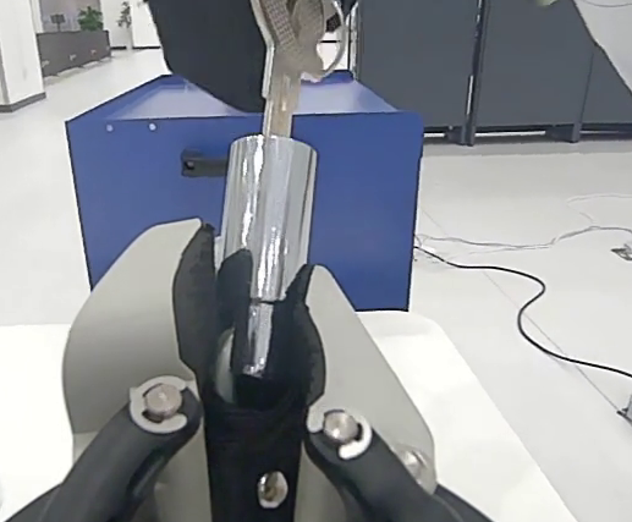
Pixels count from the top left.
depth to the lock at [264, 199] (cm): 12.5
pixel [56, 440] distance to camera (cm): 45.6
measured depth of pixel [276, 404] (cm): 11.2
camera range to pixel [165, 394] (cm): 8.8
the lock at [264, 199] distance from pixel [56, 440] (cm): 41.9
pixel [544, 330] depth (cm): 190.5
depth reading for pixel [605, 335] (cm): 188.4
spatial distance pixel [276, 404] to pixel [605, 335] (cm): 199.9
